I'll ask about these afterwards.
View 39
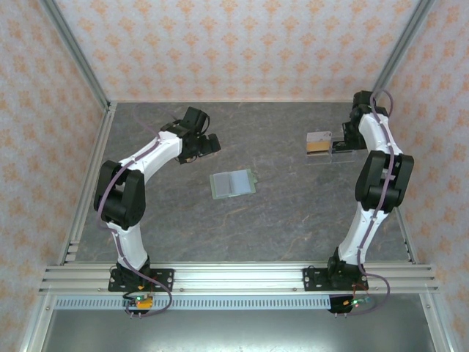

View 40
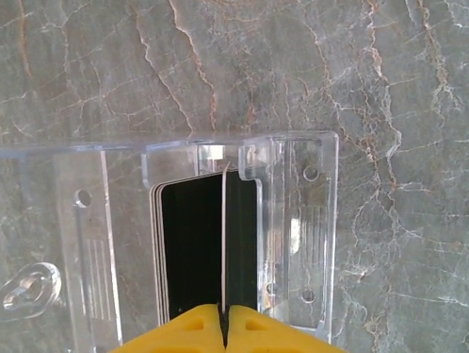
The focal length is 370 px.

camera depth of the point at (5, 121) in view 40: 21.9 centimeters
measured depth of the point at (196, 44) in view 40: 17.8 centimeters
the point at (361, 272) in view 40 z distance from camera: 17.4 centimeters
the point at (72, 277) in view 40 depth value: 22.5 centimeters
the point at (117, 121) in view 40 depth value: 19.7 centimeters
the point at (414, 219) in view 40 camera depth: 16.3 centimeters
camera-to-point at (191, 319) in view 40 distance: 8.0 centimeters
